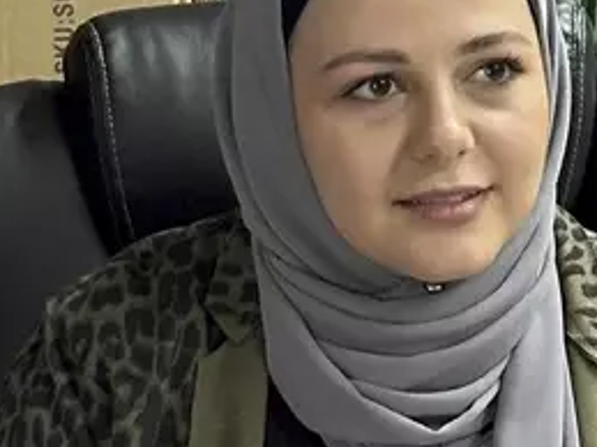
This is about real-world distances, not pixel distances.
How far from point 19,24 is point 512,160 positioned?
81cm

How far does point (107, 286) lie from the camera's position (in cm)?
171

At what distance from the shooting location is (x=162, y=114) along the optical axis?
73.1 inches

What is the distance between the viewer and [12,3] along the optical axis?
2.28 meters

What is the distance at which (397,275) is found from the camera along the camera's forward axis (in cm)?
163

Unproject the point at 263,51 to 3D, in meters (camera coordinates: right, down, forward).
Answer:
(-0.02, -0.11, 1.64)

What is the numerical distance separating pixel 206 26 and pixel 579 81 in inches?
11.4

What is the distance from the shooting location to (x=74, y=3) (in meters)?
2.29

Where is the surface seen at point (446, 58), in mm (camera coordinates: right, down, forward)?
(94, -105, 1575)

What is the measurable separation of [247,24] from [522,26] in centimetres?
18

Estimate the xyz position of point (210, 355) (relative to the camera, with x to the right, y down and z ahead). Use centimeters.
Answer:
(-6, 9, 168)

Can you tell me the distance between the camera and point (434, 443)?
1.63 metres

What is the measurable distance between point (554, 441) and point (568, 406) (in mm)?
33

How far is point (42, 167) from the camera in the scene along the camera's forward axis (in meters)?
1.86

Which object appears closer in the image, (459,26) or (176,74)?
(459,26)

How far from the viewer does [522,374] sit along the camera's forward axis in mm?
1650

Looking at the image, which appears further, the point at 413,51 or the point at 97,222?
the point at 97,222

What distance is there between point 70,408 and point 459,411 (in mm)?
261

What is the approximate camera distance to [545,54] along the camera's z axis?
5.39 feet

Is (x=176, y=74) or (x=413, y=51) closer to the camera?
(x=413, y=51)

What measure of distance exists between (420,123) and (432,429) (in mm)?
209
